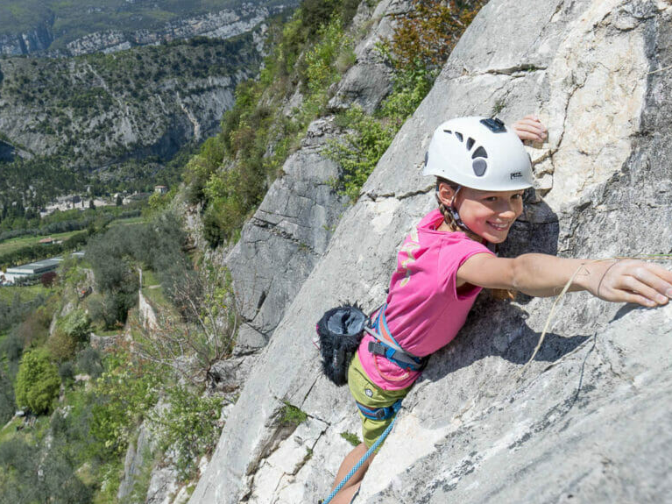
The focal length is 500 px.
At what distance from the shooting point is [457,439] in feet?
9.85

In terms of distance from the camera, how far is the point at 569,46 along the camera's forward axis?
13.4ft

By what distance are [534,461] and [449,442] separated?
44.4 inches

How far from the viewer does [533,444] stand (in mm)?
2245

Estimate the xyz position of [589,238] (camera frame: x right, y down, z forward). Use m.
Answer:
(1.74, -0.09, 3.55)

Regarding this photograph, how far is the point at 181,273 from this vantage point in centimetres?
2313

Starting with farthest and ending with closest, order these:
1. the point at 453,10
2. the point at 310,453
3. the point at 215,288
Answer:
the point at 215,288 → the point at 453,10 → the point at 310,453

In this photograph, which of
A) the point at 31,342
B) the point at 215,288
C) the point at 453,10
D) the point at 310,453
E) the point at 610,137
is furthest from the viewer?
the point at 31,342

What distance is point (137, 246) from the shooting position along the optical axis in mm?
31289

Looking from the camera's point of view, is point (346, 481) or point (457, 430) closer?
point (457, 430)

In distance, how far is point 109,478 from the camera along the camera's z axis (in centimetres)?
1794

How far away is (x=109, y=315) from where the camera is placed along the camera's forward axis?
107ft

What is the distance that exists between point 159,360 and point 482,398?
354 inches

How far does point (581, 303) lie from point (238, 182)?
1675cm

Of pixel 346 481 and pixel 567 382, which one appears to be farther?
pixel 346 481

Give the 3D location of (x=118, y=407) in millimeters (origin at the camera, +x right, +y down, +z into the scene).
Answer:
(-7247, 5157, 16076)

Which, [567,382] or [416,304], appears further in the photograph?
[416,304]

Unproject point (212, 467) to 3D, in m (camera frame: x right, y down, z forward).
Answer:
(-1.55, 2.69, 6.07)

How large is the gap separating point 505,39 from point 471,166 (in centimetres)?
267

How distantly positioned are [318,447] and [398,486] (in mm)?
1912

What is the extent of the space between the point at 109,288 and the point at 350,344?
3269 centimetres

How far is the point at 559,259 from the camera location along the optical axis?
238cm

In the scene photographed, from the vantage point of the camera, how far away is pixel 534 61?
180 inches
